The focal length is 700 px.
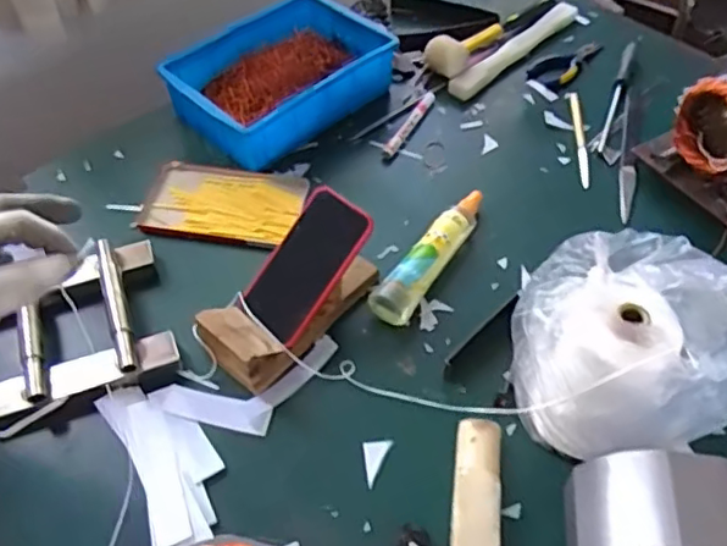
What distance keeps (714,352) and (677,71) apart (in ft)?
1.99

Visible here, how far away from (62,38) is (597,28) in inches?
33.68

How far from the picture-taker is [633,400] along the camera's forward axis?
0.58m

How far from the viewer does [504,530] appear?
648 mm

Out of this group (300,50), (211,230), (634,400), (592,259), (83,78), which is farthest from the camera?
(83,78)

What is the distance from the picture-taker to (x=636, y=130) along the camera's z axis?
38.32 inches

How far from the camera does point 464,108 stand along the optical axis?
997 millimetres

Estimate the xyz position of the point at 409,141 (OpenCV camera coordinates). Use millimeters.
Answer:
(61, -180, 951)

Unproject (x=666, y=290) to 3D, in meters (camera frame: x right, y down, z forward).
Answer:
(0.241, 0.013, 0.572)

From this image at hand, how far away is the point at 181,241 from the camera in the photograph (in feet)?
2.73

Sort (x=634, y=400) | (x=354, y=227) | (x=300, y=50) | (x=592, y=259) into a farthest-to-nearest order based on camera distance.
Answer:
(x=300, y=50) > (x=354, y=227) > (x=592, y=259) > (x=634, y=400)

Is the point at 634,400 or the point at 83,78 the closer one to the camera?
the point at 634,400

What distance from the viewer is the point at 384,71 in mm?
988

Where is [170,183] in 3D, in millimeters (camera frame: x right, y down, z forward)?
(-248, -114, 880)

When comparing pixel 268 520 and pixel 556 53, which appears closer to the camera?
pixel 268 520

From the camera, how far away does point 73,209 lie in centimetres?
44.5

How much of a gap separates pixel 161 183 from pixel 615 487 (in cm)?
62.6

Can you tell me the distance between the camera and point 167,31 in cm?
128.2

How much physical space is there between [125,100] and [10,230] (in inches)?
34.47

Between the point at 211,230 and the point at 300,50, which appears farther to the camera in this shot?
the point at 300,50

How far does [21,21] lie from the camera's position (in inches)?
41.79

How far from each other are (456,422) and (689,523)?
22.9 cm

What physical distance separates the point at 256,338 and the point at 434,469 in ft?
0.70
